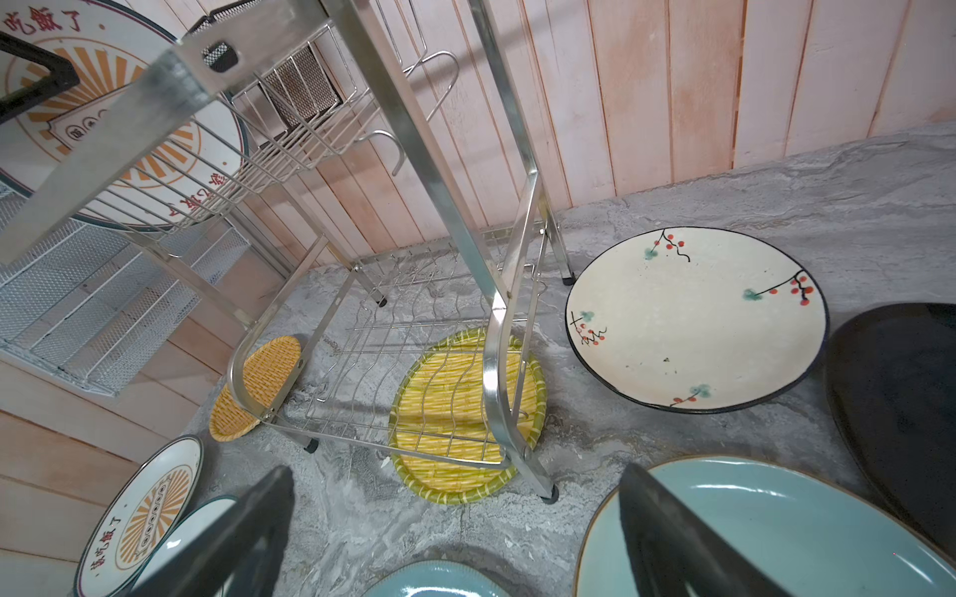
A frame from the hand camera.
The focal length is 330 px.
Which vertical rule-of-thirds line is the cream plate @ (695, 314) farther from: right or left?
left
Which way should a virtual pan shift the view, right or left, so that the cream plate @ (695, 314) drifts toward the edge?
left
